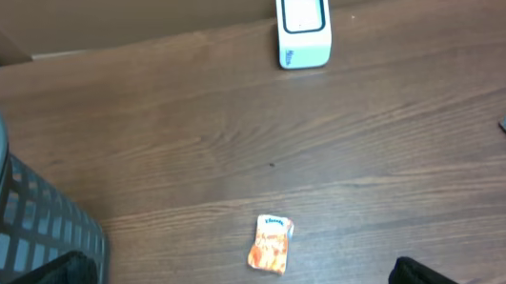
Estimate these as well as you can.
Input: What's the actual width across the small orange tissue pack (centimetres)? Reply in plain English.
Output: Edge to edge, the small orange tissue pack spans 5 cm.
Input: The white barcode scanner or the small orange tissue pack: which one is farther away from the camera? Reply in plain English.
Output: When the white barcode scanner and the small orange tissue pack are compared by camera distance, the farther is the white barcode scanner.
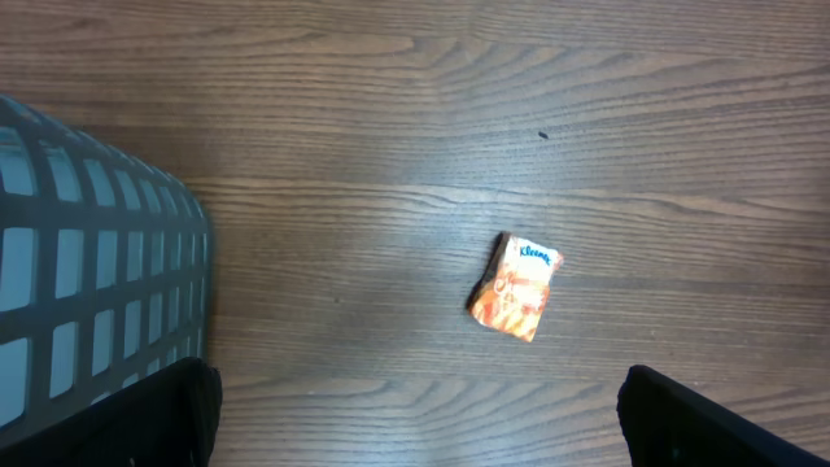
Input: What's the actual width across the orange tissue pack (centimetres)? Reply in plain English.
Output: Edge to edge, the orange tissue pack spans 5 cm.
